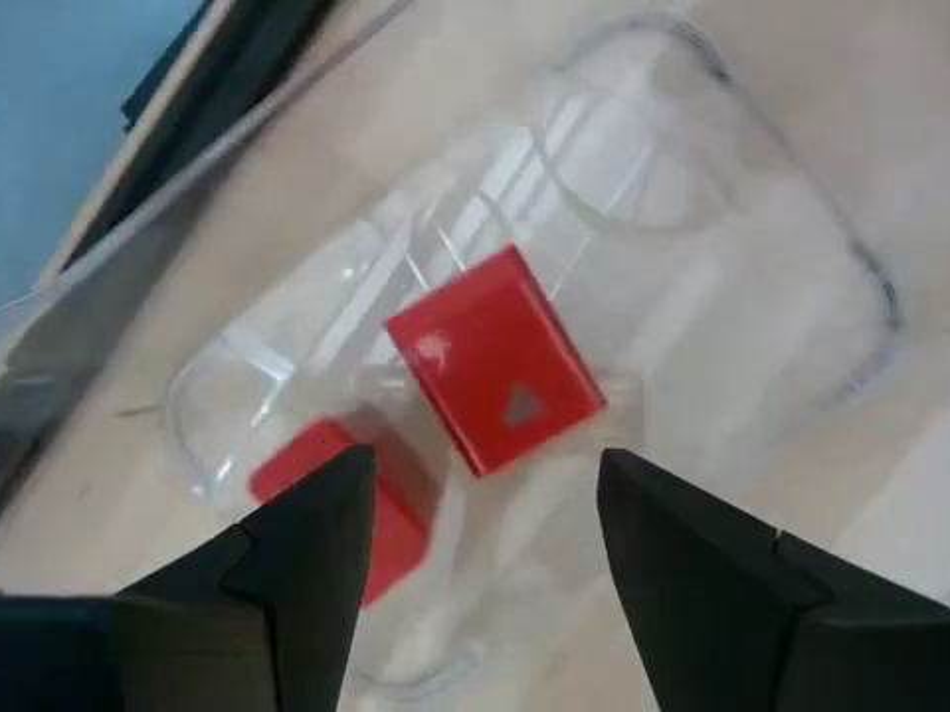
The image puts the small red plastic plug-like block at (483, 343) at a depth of 18.5cm.
